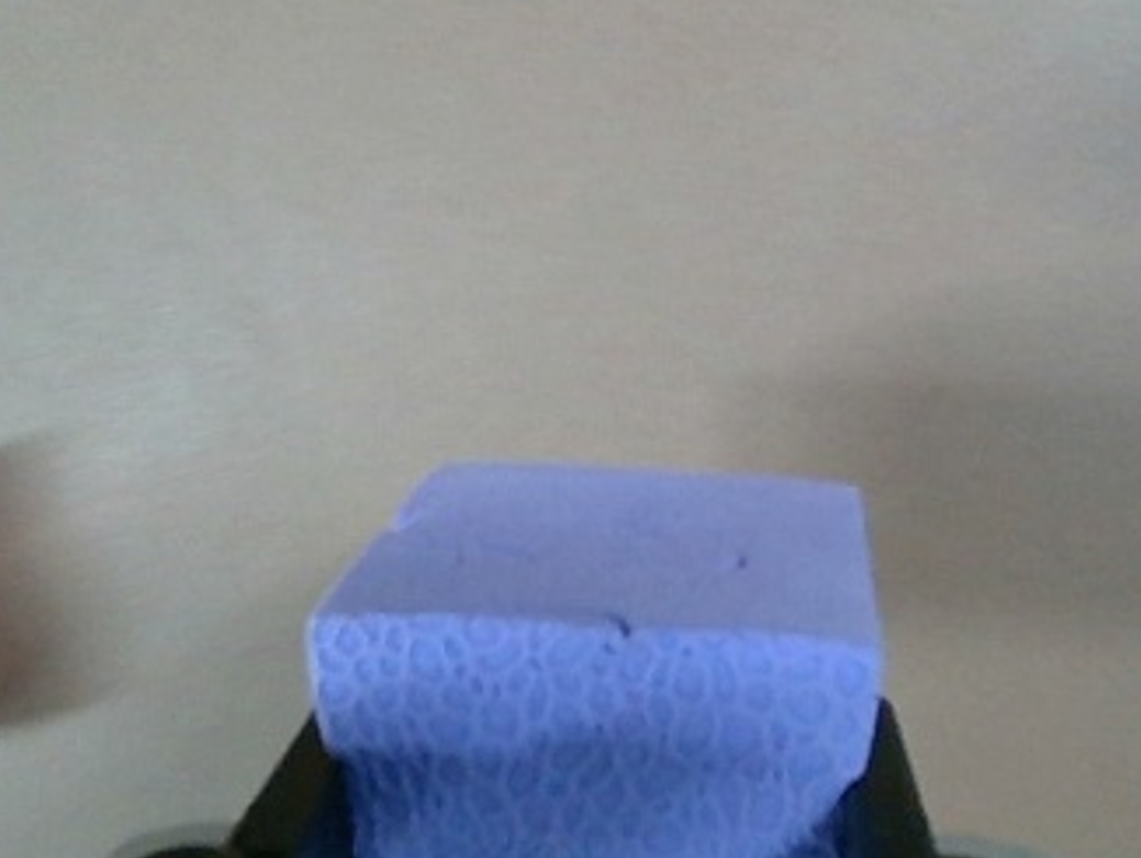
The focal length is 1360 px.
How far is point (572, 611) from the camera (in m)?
0.131
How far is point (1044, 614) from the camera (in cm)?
27.2
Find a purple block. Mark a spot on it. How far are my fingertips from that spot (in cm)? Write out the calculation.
Where the fingertips would meet: at (604, 804), depth ≈ 16.4 cm
Purple block: at (596, 681), depth ≈ 12.9 cm
Forward = object depth - fingertip depth = 12.9 - 16.4 = -3.5 cm
Right of the fingertips ≈ 0.1 cm
Down from the fingertips ≈ -2.5 cm
Distance = √(forward² + right² + down²) = √((-3.5)² + 0.1² + (-2.5)²) = 4.3 cm
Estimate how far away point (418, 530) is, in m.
0.151
